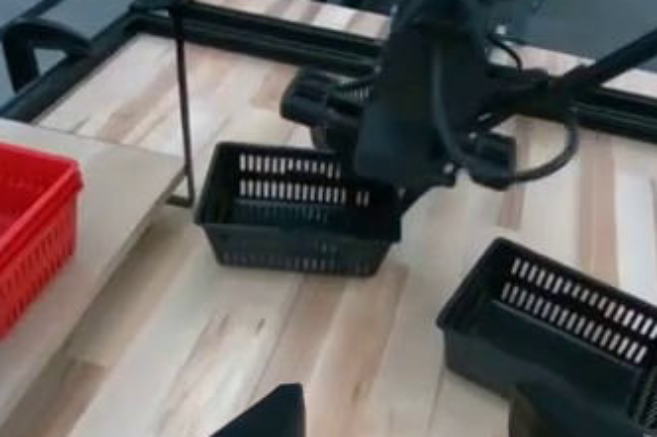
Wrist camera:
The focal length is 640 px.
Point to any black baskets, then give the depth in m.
557,345, 0.506 m
